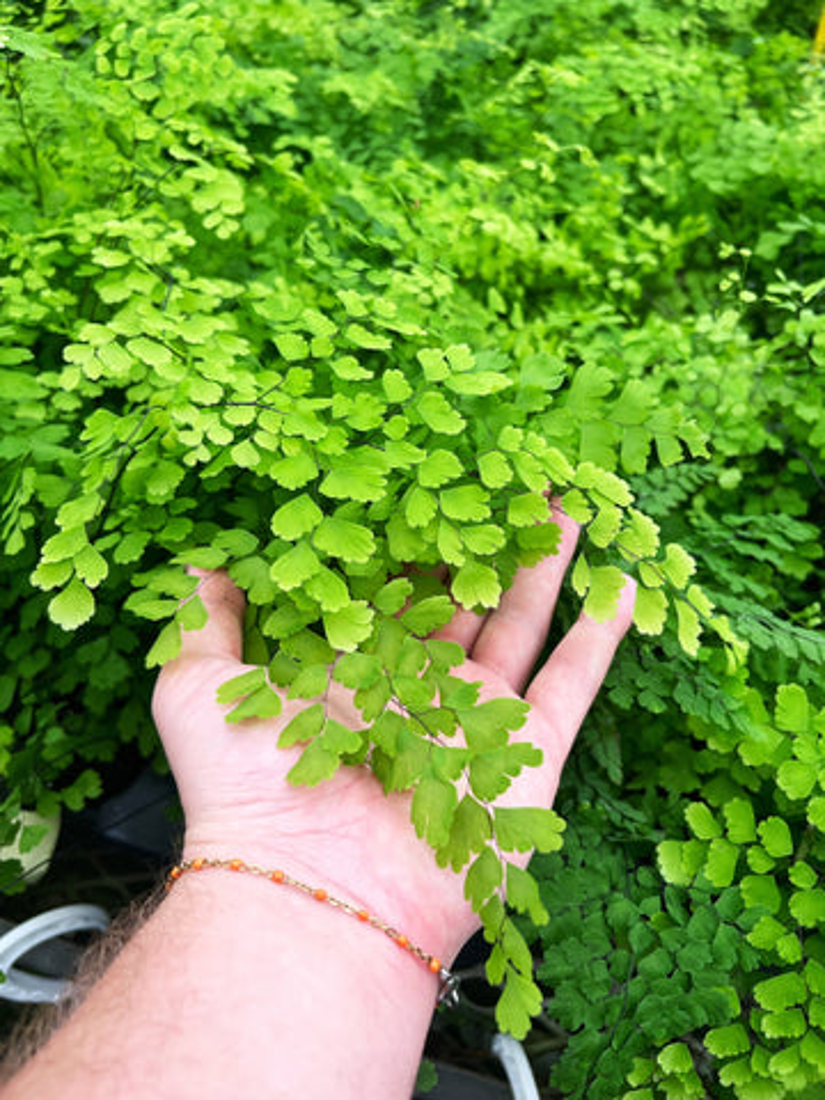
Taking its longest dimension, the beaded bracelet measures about 2.6 in.
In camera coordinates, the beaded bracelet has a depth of 9.4 in.
